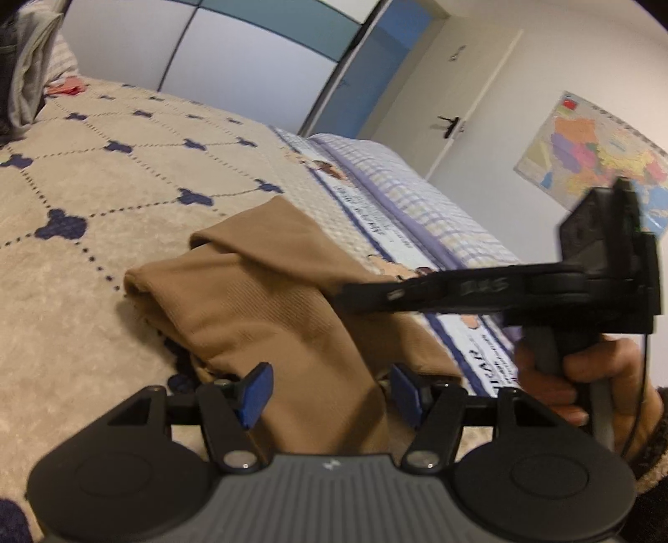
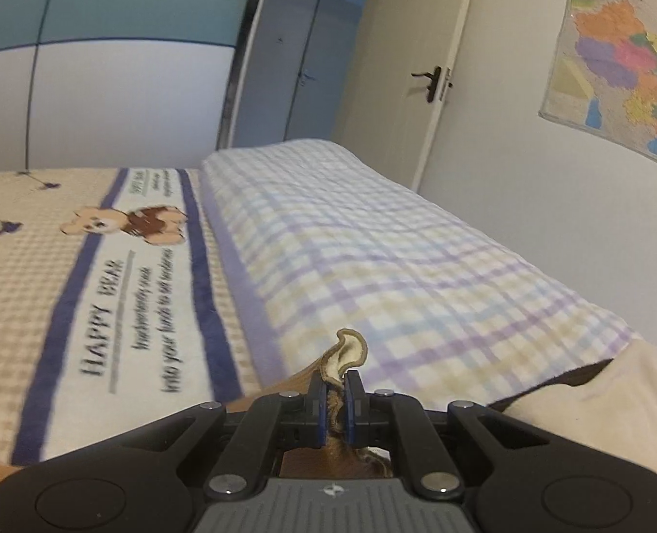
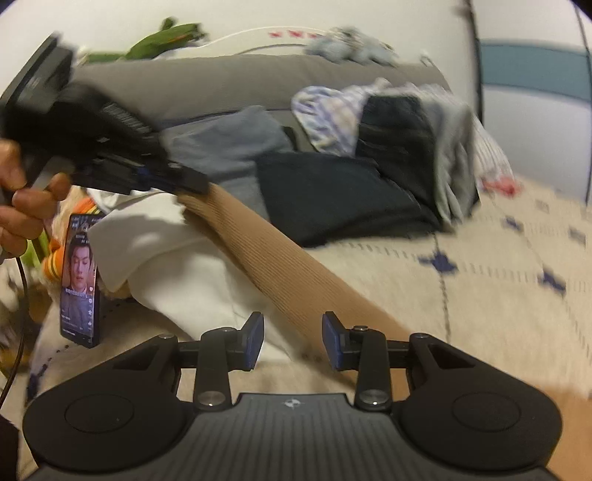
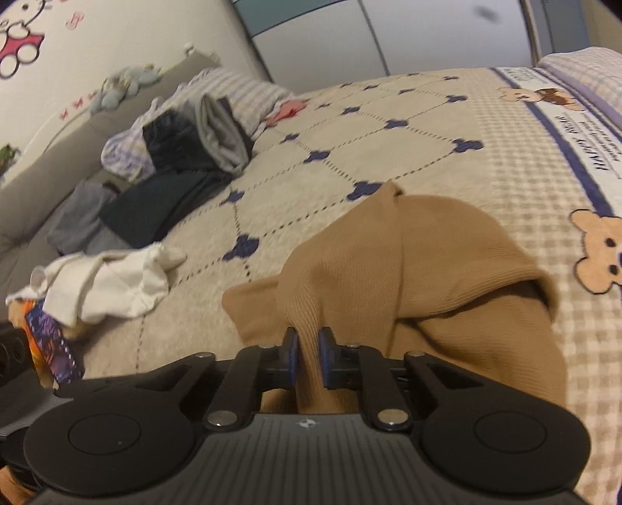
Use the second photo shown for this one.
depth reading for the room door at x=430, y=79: 148 cm
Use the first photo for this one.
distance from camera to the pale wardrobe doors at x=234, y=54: 120 cm
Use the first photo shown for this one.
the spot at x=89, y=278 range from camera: 20 cm
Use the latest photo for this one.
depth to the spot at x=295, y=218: 43 cm
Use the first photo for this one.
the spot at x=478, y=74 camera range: 161 cm
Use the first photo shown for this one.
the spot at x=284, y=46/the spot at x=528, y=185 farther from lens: The spot at x=528, y=185
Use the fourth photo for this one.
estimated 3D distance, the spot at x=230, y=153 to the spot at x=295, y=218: 36 cm
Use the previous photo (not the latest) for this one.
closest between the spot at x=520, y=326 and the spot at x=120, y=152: The spot at x=120, y=152
